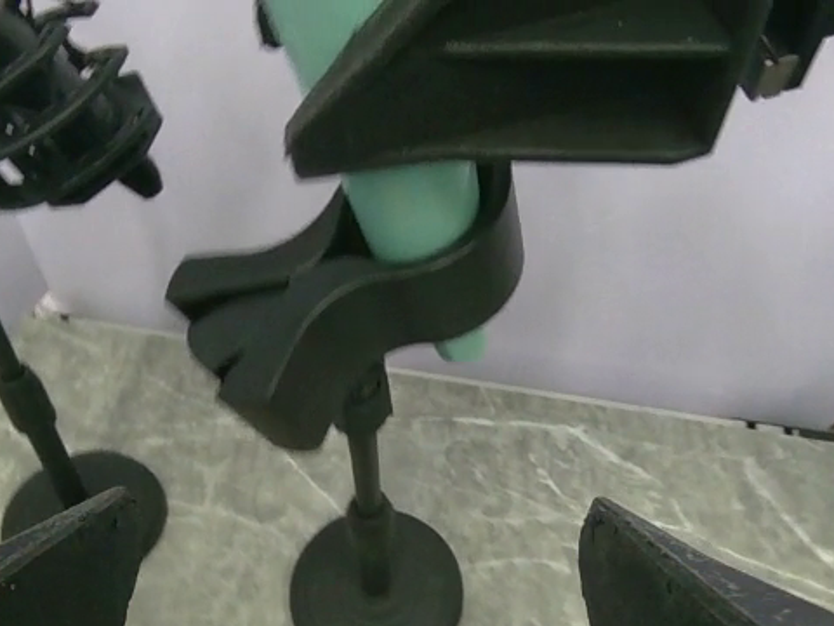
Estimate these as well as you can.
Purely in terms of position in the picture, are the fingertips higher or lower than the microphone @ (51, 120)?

In the picture, the fingertips appear lower than the microphone @ (51, 120).

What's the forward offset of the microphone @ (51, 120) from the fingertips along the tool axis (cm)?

Still 18.3cm.

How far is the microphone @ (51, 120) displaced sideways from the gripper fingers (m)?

Close to 0.123m left.

